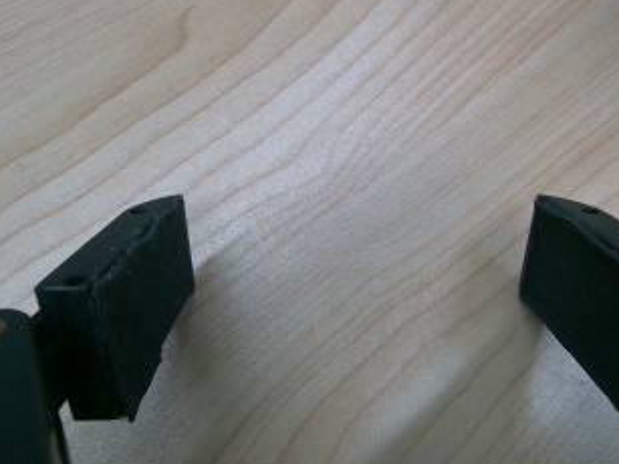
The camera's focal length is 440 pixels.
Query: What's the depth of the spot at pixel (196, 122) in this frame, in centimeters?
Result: Roughly 12.2 cm.
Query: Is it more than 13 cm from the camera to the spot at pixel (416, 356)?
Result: No.
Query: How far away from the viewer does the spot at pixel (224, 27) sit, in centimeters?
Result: Roughly 13.7 cm.
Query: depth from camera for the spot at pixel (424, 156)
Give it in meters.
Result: Roughly 0.115 m.
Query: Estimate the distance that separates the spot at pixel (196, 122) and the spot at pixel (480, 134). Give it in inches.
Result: Roughly 3.1 in.
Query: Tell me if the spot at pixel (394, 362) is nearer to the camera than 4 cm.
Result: No.
